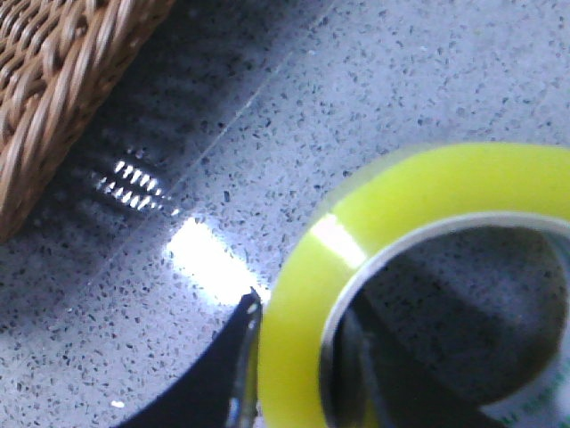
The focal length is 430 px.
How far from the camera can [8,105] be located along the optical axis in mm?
134

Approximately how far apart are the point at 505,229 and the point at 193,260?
4.65 inches

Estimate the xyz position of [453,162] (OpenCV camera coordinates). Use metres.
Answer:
(0.035, -0.009, 0.092)

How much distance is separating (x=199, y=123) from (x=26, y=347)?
0.117m

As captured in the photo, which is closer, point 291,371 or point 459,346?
point 291,371

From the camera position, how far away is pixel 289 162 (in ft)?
0.568

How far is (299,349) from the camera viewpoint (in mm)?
97

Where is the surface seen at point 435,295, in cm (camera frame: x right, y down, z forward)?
(5.4, 3.3, 16.0)

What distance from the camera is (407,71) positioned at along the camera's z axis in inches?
6.68

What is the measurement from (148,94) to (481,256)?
14.6cm

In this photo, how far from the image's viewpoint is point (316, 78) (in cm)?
17.5

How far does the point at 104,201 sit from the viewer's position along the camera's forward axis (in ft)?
0.600

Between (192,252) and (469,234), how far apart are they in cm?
10.6

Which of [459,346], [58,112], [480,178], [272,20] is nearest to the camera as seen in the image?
[480,178]

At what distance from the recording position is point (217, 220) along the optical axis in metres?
0.175

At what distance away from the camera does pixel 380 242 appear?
9.2 cm

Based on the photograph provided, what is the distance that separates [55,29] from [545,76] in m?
0.169

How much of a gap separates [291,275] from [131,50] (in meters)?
0.097

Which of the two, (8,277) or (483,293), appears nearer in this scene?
(483,293)

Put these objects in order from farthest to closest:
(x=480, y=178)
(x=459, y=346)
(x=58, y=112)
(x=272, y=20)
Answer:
(x=272, y=20) > (x=459, y=346) > (x=58, y=112) > (x=480, y=178)

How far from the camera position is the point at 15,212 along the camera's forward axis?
14.7 centimetres

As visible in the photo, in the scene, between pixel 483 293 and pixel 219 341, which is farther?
pixel 483 293

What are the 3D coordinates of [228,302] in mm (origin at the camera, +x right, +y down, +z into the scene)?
(-15, 24, 106)
